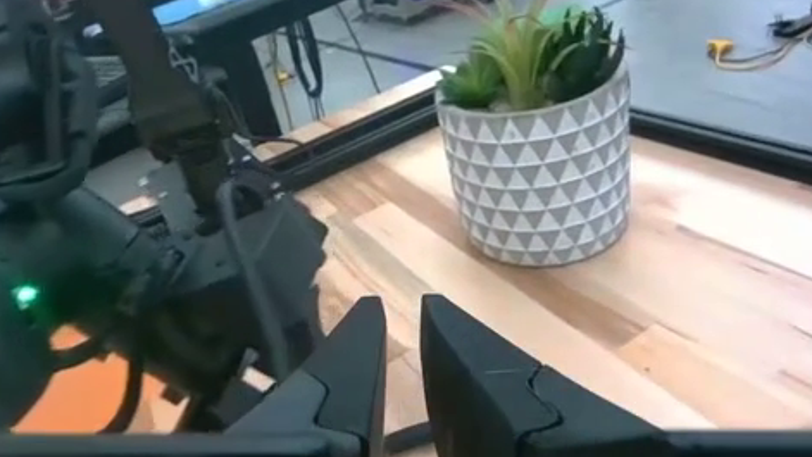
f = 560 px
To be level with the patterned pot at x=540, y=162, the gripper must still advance 10.3 in.
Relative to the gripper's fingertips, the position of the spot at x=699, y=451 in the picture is lower.
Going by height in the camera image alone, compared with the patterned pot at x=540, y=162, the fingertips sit lower.
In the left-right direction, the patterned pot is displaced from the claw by 4.5 in right.
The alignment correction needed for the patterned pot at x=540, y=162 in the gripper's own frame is 4.5 in right and 1.6 in down.
